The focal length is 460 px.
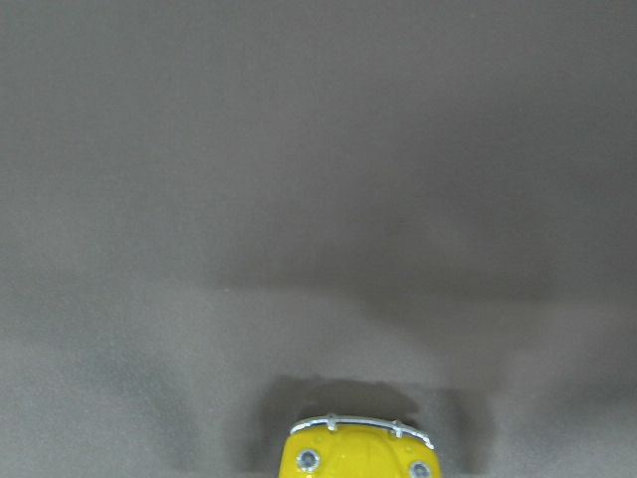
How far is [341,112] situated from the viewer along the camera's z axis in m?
0.125

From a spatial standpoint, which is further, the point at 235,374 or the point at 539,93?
the point at 235,374

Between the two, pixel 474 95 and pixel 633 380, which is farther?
pixel 633 380

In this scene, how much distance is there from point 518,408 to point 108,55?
15.9 centimetres

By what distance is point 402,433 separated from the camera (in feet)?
0.449

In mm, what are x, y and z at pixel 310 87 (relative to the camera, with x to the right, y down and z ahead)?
(-2, -41, 124)

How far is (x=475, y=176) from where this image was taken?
12.9 centimetres

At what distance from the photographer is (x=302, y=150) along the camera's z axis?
128 mm

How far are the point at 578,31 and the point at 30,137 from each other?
0.150 meters

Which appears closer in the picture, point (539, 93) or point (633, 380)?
point (539, 93)

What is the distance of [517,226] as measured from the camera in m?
0.132

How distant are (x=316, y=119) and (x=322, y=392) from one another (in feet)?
0.273

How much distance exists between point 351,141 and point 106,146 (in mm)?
68

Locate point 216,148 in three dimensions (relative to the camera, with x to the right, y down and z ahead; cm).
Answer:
(-2.8, -2.5, 12.8)

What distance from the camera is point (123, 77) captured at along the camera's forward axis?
0.404ft

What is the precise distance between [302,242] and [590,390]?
0.102 meters

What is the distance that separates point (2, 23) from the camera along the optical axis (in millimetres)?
120

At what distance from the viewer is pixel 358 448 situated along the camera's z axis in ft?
0.432

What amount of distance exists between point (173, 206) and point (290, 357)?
2.24 inches

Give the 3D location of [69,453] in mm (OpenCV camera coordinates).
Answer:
(-82, 70, 151)

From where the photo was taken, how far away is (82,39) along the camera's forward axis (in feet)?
0.397
